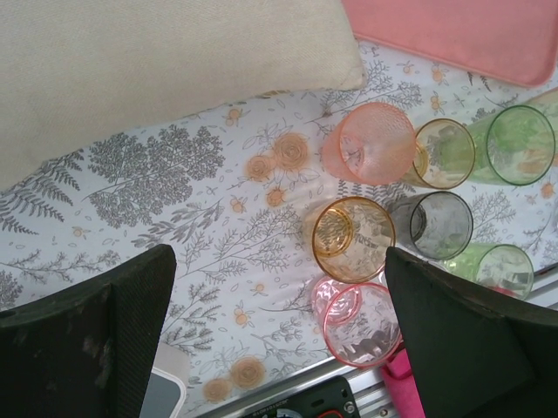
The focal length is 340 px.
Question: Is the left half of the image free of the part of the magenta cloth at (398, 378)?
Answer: Yes.

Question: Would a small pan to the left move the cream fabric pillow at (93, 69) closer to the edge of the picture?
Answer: No.

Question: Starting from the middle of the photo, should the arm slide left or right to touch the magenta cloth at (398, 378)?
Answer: Right.

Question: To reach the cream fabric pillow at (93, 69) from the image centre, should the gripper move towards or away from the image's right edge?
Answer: Away from.

